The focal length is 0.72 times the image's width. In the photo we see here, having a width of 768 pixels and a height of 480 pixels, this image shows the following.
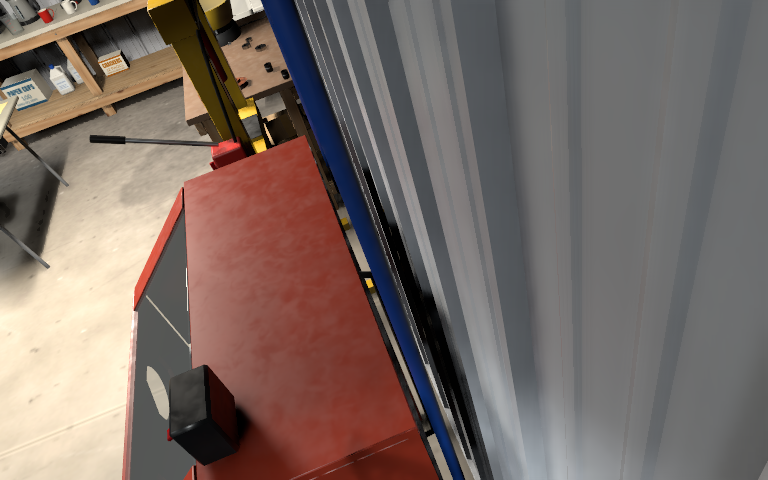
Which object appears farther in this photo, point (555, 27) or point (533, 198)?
point (533, 198)

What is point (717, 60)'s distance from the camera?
0.453 feet

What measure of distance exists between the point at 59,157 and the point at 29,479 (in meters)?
3.164

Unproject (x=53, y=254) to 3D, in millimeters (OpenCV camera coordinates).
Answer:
(-2273, 100, 3848)

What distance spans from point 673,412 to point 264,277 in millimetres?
885

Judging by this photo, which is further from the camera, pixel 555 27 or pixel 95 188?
pixel 95 188

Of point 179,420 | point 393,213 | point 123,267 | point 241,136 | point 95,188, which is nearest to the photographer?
point 179,420

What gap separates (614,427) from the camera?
332mm

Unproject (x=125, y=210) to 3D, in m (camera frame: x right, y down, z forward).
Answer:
(-1.856, -0.212, 4.017)

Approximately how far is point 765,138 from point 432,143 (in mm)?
385

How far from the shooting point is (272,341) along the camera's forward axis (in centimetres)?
94.1

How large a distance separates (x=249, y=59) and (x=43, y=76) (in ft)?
11.463

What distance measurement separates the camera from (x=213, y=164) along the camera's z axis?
6.946 feet

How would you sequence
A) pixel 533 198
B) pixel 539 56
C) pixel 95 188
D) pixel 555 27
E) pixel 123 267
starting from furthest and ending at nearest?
pixel 95 188 > pixel 123 267 > pixel 533 198 > pixel 539 56 > pixel 555 27

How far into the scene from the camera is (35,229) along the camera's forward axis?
4137 millimetres

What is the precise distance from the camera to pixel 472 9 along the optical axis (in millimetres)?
265

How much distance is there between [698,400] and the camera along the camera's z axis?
21.9 centimetres

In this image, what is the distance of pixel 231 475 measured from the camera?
78.7 centimetres

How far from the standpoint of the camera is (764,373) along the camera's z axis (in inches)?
6.77

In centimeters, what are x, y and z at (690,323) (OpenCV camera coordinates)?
(11.1, 3.0, 20.3)

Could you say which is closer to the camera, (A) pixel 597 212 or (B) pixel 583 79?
(B) pixel 583 79

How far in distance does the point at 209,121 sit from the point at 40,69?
364.8 centimetres

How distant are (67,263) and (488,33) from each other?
408.8 cm
